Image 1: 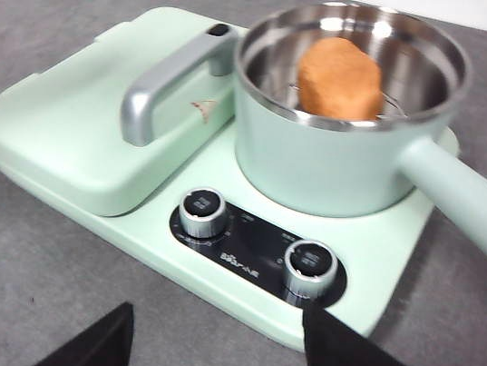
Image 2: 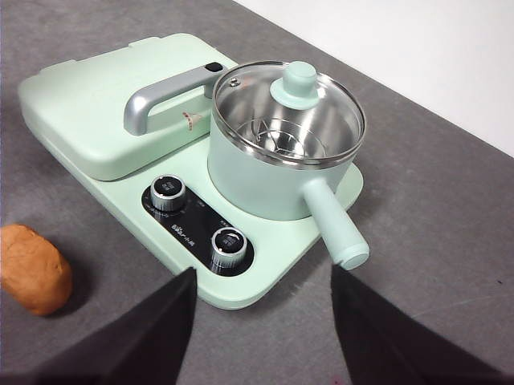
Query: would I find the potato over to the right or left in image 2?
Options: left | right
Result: left
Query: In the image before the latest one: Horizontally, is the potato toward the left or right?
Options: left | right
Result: right
